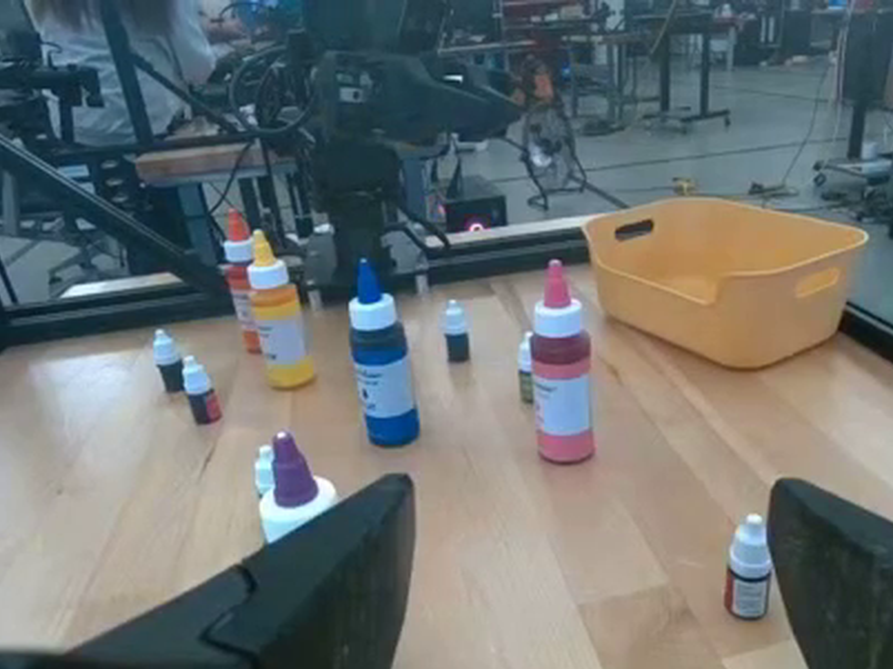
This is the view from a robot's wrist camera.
Which direction, right or left, gets the yellow bottle seen at (274,318) over to the pink-red bottle seen at (563,372)? -> right
For a robot that picked up the pink-red bottle seen at (563,372), which way would it carry it to reach the blue bottle seen at (380,363), left or right in the frame? -> left
Is the pink-red bottle seen at (563,372) narrow enough for the fingers, given they open to 8 centimetres? -> yes
